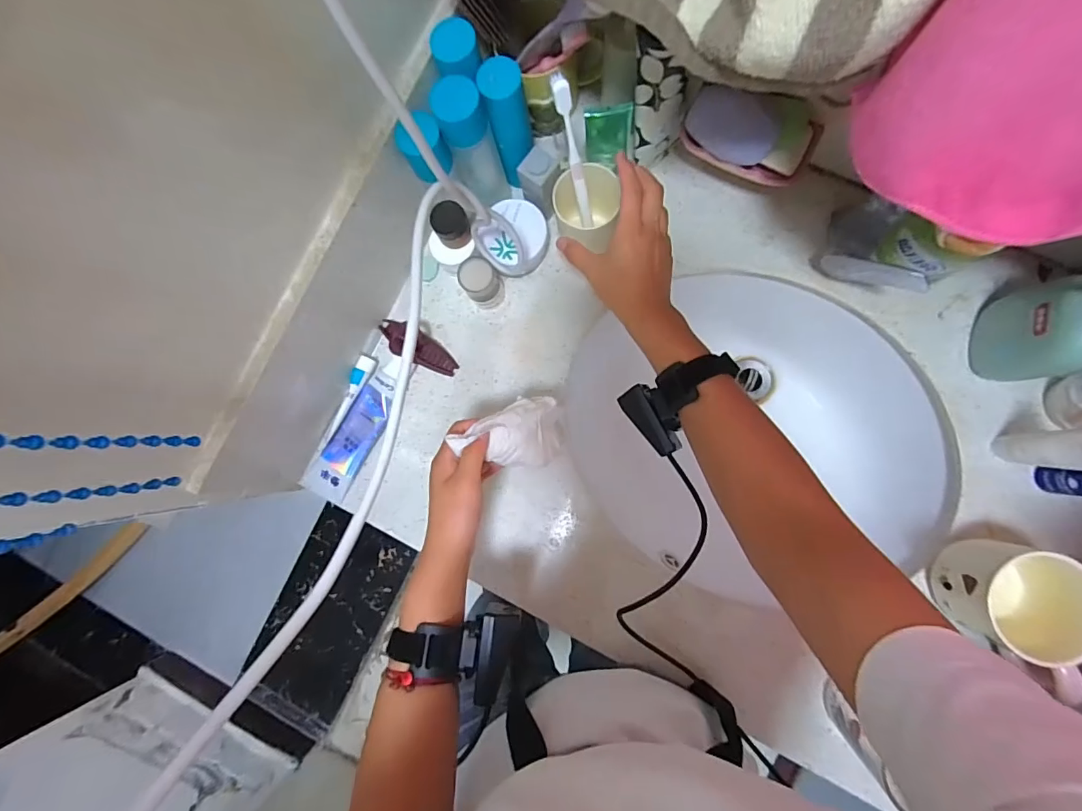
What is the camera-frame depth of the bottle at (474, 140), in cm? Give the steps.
Edge pixels: (446, 76), (490, 206)
Physical span across the line of sight ≈ 13.5 cm
Apparent span = √((490 - 446)² + (206 - 76)²) = 137 px
Focal length ≈ 470 px
Depth = focal length × physical span / apparent span = 470 × 13.5 / 137 = 46.3 cm
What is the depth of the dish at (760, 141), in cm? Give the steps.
Edge pixels: (682, 122), (813, 148)
Physical span across the line of sight ≈ 12.8 cm
Apparent span = √((813 - 682)² + (148 - 122)²) = 134 px
Depth = focal length × physical span / apparent span = 470 × 12.8 / 134 = 44.9 cm
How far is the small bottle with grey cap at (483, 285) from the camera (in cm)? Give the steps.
Edge pixels: (463, 261), (500, 303)
Physical span across the line of sight ≈ 6.1 cm
Apparent span = √((500 - 463)² + (303 - 261)²) = 56 px
Depth = focal length × physical span / apparent span = 470 × 6.1 / 56 = 51.2 cm
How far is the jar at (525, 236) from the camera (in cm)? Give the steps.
Edge pixels: (514, 198), (514, 277)
Physical span across the line of sight ≈ 8.8 cm
Apparent span = 277 - 198 = 79 px
Depth = focal length × physical span / apparent span = 470 × 8.8 / 79 = 52.4 cm
